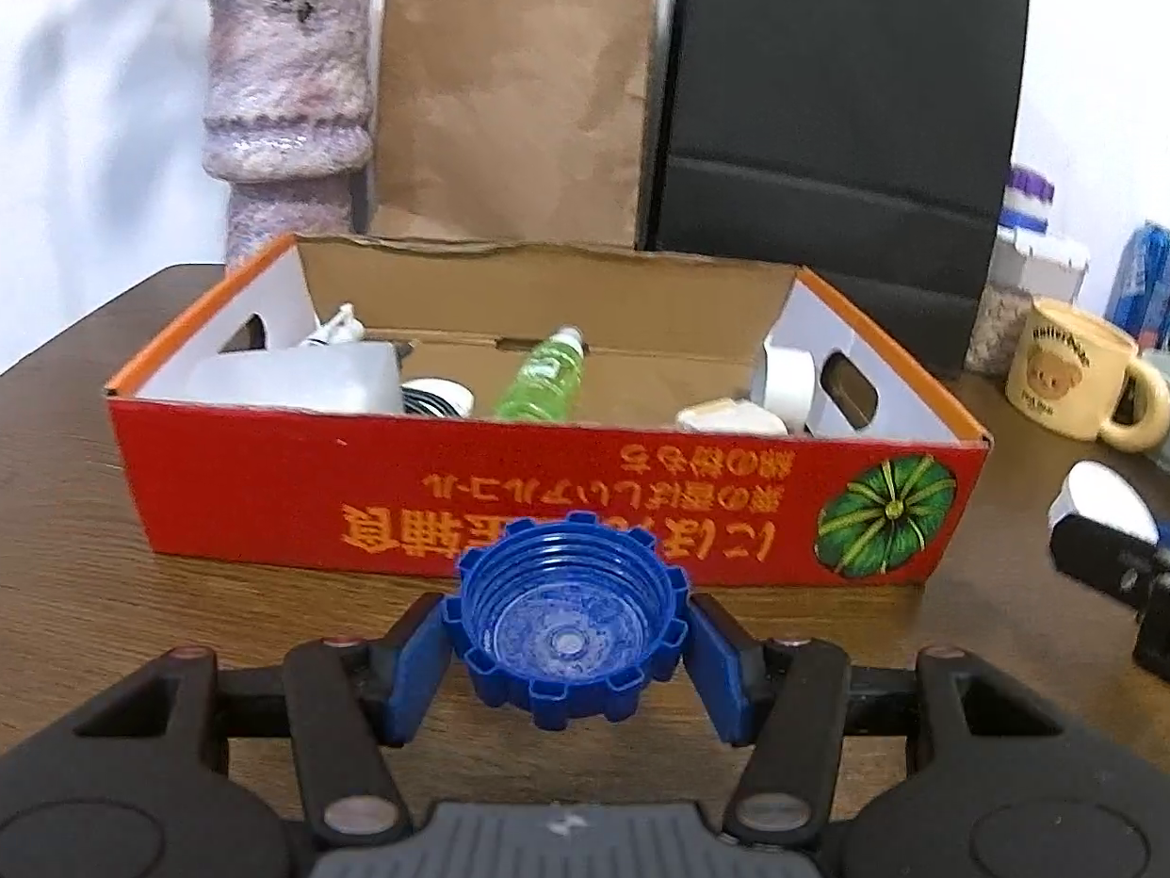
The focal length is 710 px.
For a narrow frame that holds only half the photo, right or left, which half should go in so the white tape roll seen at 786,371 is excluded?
left
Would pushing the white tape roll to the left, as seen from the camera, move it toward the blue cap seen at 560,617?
yes
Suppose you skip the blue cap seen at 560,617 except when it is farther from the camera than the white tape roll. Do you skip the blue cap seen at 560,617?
yes
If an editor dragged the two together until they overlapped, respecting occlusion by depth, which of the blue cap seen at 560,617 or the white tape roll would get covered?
the white tape roll
